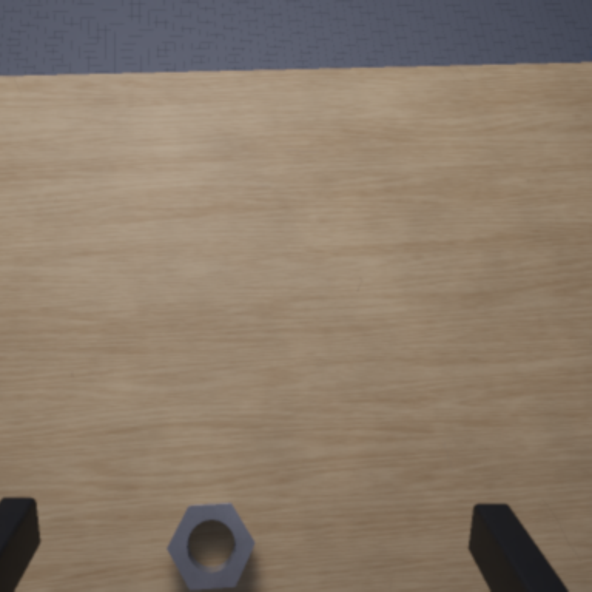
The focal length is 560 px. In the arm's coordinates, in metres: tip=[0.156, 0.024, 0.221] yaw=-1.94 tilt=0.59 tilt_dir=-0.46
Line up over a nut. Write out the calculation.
Nut: pixel (207, 572)
Going straight down, the gripper lands at: (232, 499)
Offset right in the picture ≈ -0.012 m
Offset up in the picture ≈ -0.033 m
Picture right, in the arm's axes = (cos(yaw), sin(yaw)) = (cos(-1.94), sin(-1.94)) = (-0.361, -0.933)
Picture up, in the arm's axes = (-sin(yaw), cos(yaw)) = (0.933, -0.361)
Move = offset right × picture right + offset up × picture up = -0.012 × (-0.361, -0.933) + (-0.033) × (0.933, -0.361) = (-0.026, 0.023) m
Target = tip + move = (0.156, 0.024) + (-0.026, 0.023) = (0.130, 0.047) m
Distance to move = √((-0.026)² + 0.023²) = 0.035 m
Lined up before moving (within 0.02 m)? 0.035 ≥ 0.02, so no
